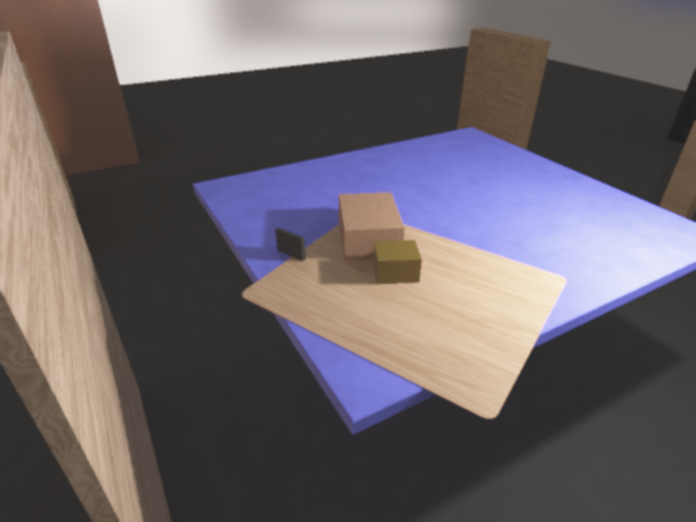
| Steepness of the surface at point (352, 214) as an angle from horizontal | 0 deg |
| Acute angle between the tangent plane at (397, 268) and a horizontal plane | 90 deg |
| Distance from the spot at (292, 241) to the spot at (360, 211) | 149 mm |
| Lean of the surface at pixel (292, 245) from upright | 1 deg |
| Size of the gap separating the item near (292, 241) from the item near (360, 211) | 74 mm |
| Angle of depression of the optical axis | 34 deg |
